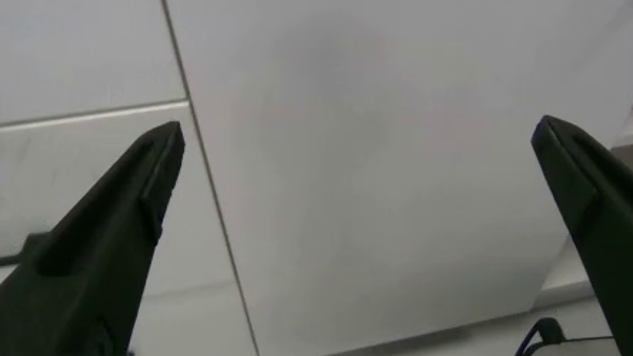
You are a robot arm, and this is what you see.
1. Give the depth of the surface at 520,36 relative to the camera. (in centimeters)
about 32 cm
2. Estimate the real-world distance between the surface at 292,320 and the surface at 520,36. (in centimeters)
about 36 cm
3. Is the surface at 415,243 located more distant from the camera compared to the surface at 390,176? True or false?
true
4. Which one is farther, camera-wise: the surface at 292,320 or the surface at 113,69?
the surface at 292,320
